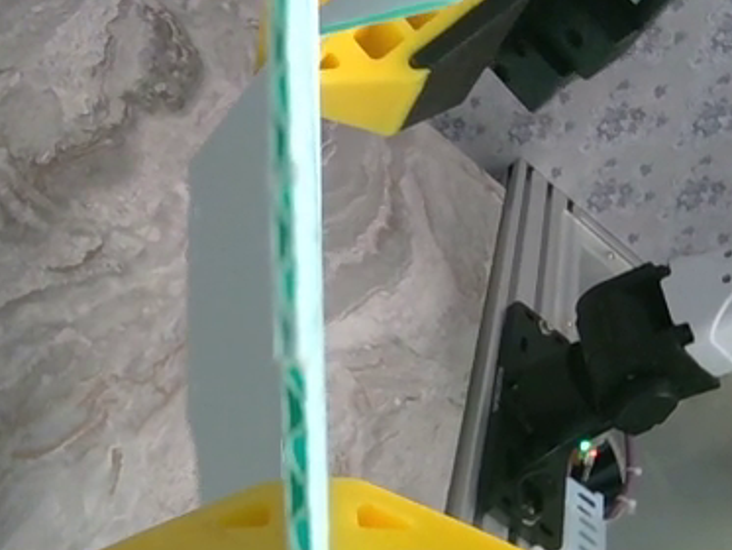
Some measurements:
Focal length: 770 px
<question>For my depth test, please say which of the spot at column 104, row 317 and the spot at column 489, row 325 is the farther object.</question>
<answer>The spot at column 489, row 325.</answer>
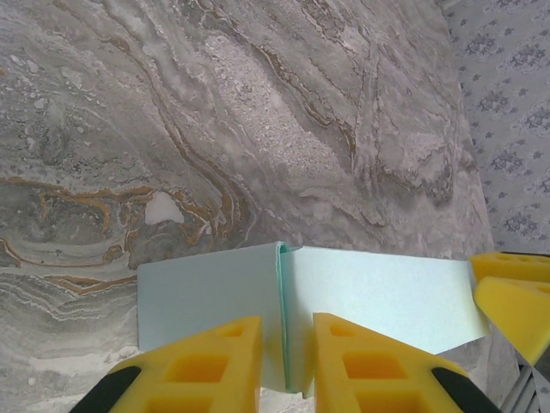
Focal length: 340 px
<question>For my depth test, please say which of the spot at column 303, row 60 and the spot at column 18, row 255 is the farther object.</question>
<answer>The spot at column 303, row 60.</answer>
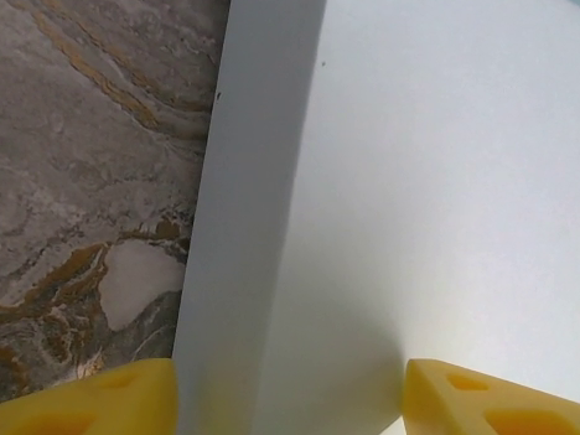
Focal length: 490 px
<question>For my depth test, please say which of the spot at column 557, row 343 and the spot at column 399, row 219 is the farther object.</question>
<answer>The spot at column 557, row 343.</answer>
